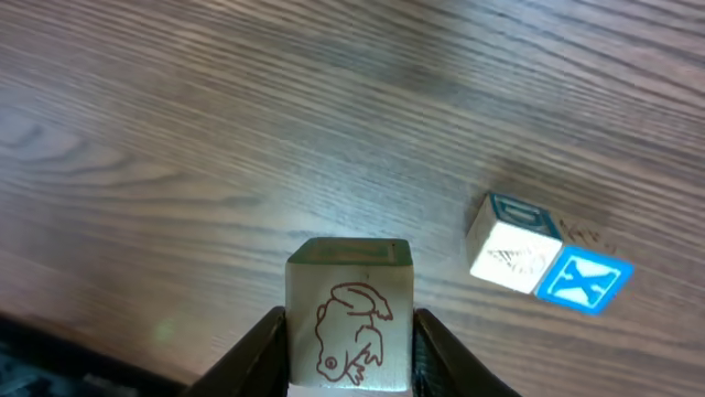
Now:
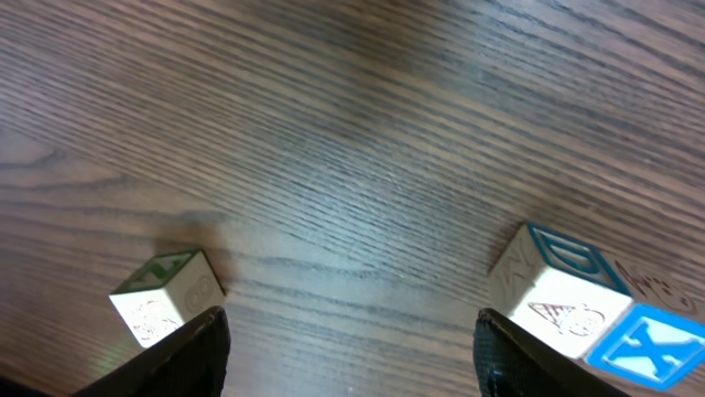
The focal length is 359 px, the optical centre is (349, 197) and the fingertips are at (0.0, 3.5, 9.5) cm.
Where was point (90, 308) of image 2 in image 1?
[152, 282]
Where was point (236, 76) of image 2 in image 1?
[263, 92]
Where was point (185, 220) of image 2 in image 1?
[227, 205]
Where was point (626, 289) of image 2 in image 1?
[558, 236]
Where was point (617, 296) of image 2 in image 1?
[552, 241]
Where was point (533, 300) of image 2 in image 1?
[491, 248]
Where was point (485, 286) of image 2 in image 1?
[463, 246]
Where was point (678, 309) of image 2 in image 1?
[599, 250]
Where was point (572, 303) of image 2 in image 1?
[519, 249]
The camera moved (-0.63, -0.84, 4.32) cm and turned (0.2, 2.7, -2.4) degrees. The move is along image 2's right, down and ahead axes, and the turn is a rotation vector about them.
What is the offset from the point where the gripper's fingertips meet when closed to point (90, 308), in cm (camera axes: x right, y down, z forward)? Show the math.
Same point in image 1: (152, 282)
Lens distortion: small
With the camera's turn undone = (152, 282) rotated by (-0.2, -2.7, 2.4) degrees = (126, 277)
Disparity in x = 126 - 90 = 36 px
Pixels from centre = 126 - 349 = -223 px
Depth = (focal length × move right - pixels from centre × move ahead) / disparity = (359 × (-0.63) - (-223) × 4.32) / 36 = (-226.17 - (-963.36)) / 36 = 737.19 / 36 = 20.5 cm
Right of the camera ≈ -15.0 cm
Down from the camera ≈ 6.4 cm
From the fingertips = (right, down, depth) - fingertips = (-15.0, 6.4, 20.5) - (0.0, 3.5, 9.5) = (-15.0, 2.9, 11.0) cm
Between the fingers? no
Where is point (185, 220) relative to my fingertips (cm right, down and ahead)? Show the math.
Same point in image 1: (227, 205)
Lens distortion: small
With the camera's turn undone = (227, 205) rotated by (-0.2, -2.7, 2.4) degrees = (208, 201)
Disparity in x = 208 - 185 = 23 px
Pixels from centre = 208 - 349 = -141 px
Depth = (focal length × move right - pixels from centre × move ahead) / disparity = (359 × (-0.63) - (-141) × 4.32) / 23 = (-226.17 - (-609.12)) / 23 = 382.95 / 23 = 16.6 cm
Right of the camera = (x - centre x) × depth / focal length = (185 - 349) × 16.6 / 359 = -7.6 cm
Down from the camera = (y - centre y) × depth / focal length = (220 - 197) × 16.6 / 359 = 1.1 cm
From the fingertips = (right, down, depth) - fingertips = (-7.6, 1.1, 16.6) - (0.0, 3.5, 9.5) = (-7.6, -2.4, 7.1) cm
Between the fingers? no
